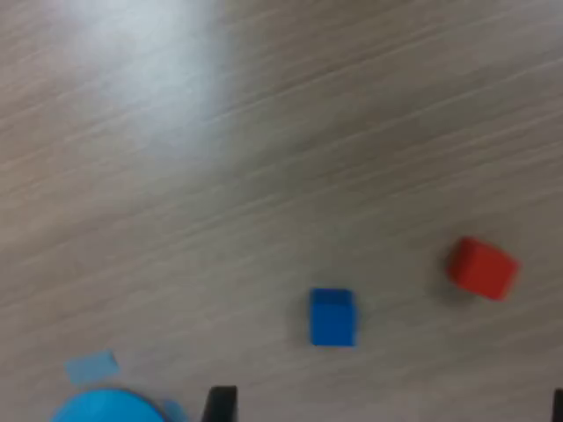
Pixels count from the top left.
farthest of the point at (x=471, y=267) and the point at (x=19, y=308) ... the point at (x=19, y=308)
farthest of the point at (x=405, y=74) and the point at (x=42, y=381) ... the point at (x=42, y=381)
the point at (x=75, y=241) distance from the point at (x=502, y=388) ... 27.7 cm
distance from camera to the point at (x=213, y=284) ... 33.2 cm
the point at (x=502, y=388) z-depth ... 33.2 cm
